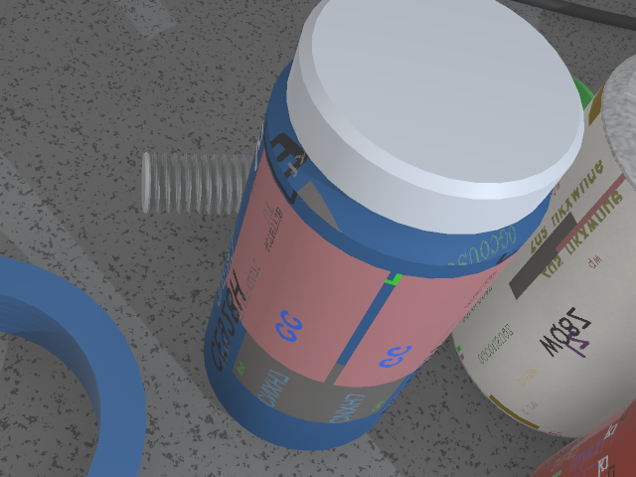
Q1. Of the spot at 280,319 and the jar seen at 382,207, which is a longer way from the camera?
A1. the spot at 280,319

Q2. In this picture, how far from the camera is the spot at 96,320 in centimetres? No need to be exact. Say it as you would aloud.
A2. twenty-two centimetres

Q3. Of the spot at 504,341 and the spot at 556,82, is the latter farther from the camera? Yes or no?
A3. no

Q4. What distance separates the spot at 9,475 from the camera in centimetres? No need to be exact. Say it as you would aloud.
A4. twenty-two centimetres

